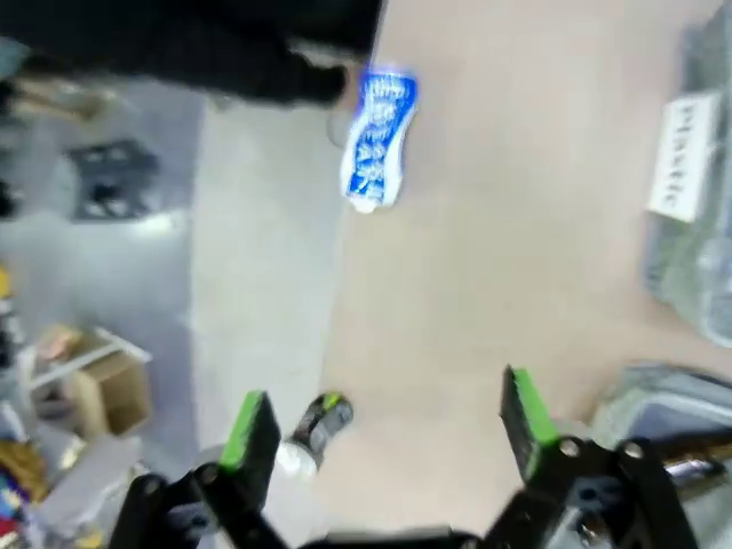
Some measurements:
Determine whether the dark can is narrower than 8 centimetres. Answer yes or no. yes
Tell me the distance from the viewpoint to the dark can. 39.8 centimetres
